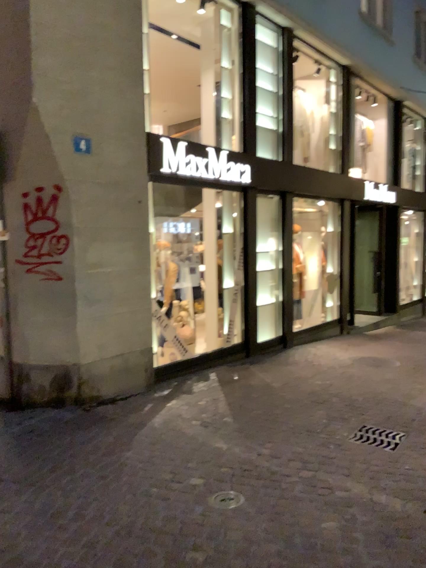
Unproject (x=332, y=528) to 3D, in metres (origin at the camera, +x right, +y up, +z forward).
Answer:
(0.64, -1.33, 2.52)

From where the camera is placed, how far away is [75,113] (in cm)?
445

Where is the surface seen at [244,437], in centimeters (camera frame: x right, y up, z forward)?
(26, -128, 381)

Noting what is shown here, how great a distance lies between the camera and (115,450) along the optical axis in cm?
350

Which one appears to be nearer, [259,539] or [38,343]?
[259,539]

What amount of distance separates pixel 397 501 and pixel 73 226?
3.45 m

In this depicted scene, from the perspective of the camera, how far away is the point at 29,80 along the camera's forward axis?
14.0 feet

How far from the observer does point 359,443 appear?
146 inches

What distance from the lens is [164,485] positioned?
2.97 meters

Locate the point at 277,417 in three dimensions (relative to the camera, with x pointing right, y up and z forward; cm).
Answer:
(59, -127, 430)

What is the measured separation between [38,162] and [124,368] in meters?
2.22

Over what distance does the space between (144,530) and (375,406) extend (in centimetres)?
293

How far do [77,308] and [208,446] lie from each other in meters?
1.86

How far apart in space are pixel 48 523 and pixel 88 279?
250 centimetres

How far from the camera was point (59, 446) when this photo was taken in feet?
11.7

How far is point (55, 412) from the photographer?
4.34m

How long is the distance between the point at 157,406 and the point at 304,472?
178 centimetres

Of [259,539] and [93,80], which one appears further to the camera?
[93,80]

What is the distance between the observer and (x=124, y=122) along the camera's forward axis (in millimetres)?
4938

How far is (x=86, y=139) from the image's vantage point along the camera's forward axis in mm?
4559
